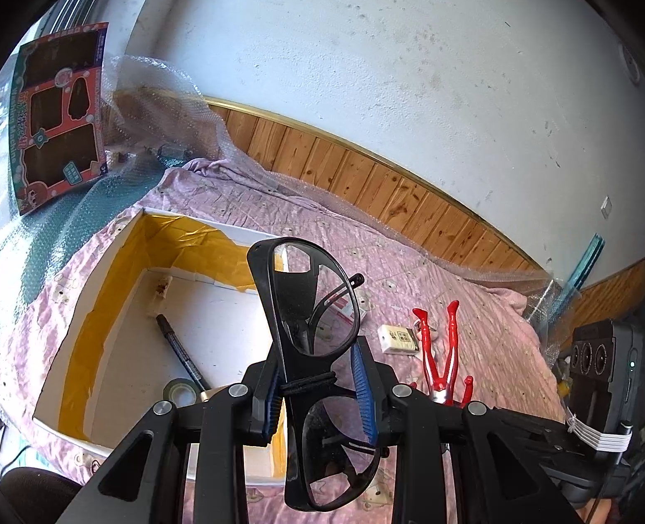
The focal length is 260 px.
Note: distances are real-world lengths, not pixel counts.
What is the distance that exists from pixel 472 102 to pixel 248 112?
2.170ft

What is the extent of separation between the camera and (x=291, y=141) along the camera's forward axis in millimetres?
678

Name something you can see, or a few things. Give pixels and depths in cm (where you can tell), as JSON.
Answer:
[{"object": "box", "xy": [112, 261], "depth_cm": 22.5}, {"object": "marker", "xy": [180, 348], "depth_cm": 27.5}, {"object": "black glasses", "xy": [315, 310]}]

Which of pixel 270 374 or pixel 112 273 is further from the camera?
pixel 112 273

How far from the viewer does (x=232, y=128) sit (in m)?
0.655

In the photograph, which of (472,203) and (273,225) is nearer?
(273,225)

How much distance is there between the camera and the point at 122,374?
216mm

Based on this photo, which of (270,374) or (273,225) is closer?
(270,374)

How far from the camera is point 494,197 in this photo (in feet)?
2.309

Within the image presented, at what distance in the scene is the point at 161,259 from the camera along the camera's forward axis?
342 millimetres

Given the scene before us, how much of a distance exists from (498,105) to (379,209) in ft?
1.793

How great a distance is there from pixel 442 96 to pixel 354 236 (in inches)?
19.98

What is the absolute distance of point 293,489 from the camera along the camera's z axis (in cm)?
7.3

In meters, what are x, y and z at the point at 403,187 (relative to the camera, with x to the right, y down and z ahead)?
(0.245, -0.227, 0.728)

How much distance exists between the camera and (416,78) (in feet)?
1.776

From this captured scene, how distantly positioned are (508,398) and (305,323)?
0.657 m

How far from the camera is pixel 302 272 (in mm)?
127

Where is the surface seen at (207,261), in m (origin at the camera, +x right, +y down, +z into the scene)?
(-0.176, -0.002, 0.364)
